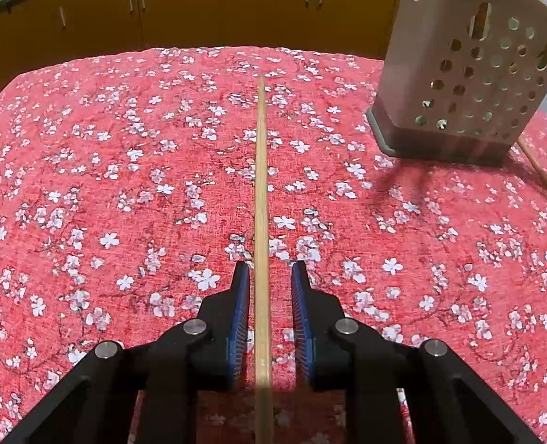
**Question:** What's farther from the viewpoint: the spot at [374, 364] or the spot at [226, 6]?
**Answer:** the spot at [226, 6]

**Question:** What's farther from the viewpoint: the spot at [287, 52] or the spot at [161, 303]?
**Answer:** the spot at [287, 52]

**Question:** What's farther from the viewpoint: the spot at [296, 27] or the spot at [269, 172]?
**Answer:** the spot at [296, 27]

